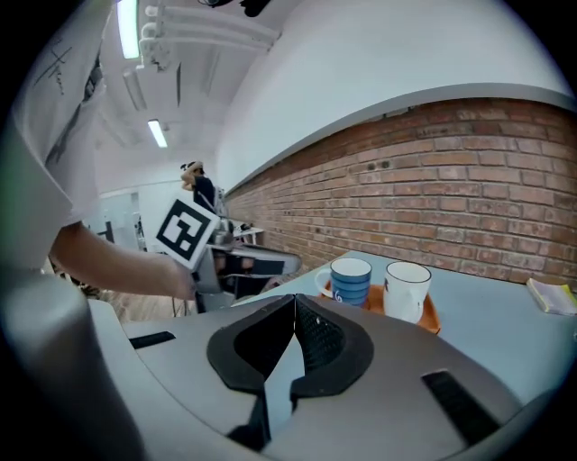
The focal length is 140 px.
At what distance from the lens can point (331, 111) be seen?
515 mm

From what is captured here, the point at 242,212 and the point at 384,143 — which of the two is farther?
the point at 242,212

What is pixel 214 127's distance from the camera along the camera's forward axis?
8.037 ft

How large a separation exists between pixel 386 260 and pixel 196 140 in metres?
4.421

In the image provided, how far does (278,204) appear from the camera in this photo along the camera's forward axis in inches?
50.34

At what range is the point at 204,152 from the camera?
3.026 meters

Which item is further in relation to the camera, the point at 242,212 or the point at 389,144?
the point at 242,212

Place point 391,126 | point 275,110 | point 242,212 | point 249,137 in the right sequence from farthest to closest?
1. point 242,212
2. point 249,137
3. point 275,110
4. point 391,126

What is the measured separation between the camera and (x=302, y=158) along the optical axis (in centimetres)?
91.6

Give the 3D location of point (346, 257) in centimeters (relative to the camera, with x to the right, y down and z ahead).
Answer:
(26.3, 13.6, 64.9)

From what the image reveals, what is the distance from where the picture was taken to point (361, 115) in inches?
17.80

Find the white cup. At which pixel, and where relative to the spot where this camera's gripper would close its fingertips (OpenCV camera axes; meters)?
[407,291], offset (0.175, 0.039, 0.052)

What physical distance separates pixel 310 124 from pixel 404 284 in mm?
810

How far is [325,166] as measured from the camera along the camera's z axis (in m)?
0.773

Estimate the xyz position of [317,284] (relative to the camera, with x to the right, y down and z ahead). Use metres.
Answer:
(0.050, 0.116, 0.273)

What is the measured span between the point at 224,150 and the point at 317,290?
305.6 cm

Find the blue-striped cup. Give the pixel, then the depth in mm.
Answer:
(351, 281), 204 mm

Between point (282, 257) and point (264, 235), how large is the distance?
1.510 meters

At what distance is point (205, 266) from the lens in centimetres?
12.6
